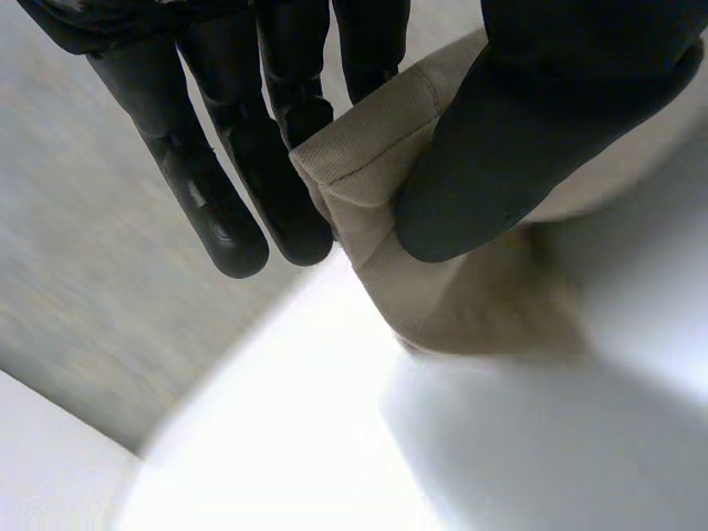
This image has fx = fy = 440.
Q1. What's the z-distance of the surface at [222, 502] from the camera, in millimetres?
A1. Close to 353 millimetres.

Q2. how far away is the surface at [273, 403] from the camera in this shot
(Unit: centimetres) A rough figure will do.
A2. Roughly 41 centimetres from the viewpoint.

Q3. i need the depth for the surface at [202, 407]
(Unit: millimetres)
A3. I'd estimate 556 millimetres.

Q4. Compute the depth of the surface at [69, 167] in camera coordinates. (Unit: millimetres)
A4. Its depth is about 531 millimetres.

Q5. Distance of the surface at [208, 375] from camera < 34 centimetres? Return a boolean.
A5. false

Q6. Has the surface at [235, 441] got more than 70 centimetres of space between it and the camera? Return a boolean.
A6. false

